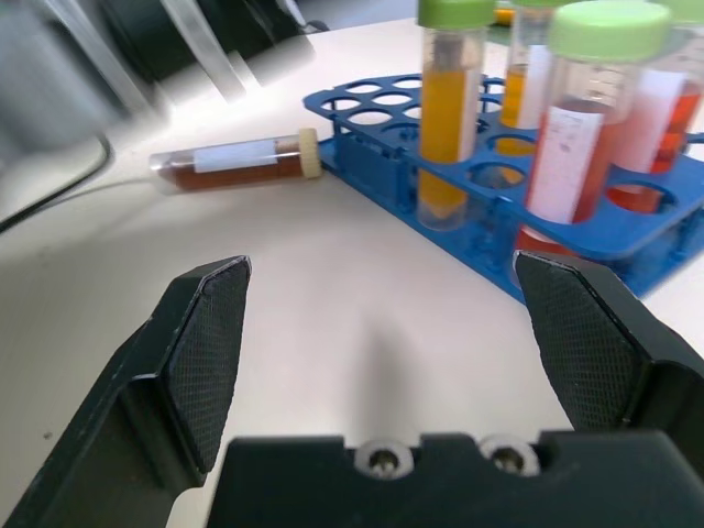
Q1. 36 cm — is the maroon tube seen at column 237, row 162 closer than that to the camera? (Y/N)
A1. Y.

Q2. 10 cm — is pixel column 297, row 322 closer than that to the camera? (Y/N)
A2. N.

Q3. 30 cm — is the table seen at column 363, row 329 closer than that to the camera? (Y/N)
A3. Y.

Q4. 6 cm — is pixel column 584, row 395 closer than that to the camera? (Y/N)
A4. N.

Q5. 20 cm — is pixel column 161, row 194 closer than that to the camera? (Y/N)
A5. N.

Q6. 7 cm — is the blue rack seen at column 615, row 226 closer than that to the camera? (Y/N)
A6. N.

